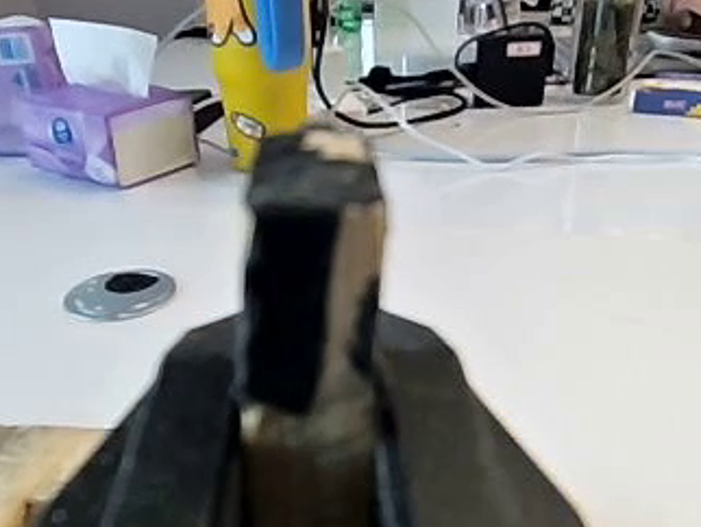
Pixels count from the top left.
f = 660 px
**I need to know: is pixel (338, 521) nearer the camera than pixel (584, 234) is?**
Yes

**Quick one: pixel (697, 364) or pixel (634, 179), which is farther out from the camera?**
pixel (634, 179)

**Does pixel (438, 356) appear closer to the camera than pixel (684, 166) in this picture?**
Yes

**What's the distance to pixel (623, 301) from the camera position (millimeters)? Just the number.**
328

